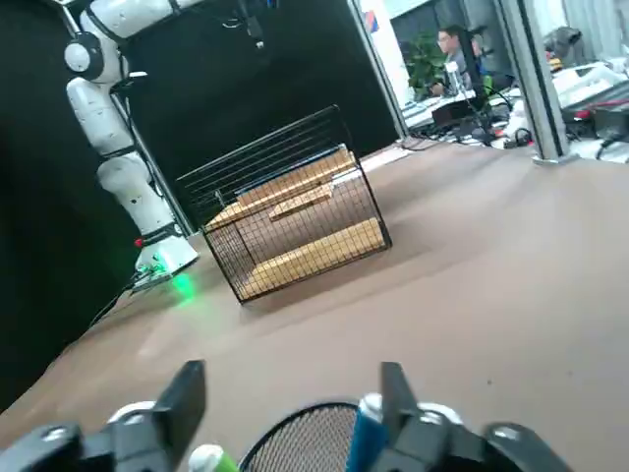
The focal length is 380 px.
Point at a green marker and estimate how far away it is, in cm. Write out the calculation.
Position in the image: (208, 457)
Endpoints: (190, 458), (230, 458)
Apparent size = 230 - 190 = 40 px
Actual size ~ 2.0 cm
Depth = focal length * actual size / apparent size = 380 * 2.0 / 40 = 19.0 cm
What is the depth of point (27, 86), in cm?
119.4
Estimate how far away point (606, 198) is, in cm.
48.7
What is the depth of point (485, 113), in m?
1.243
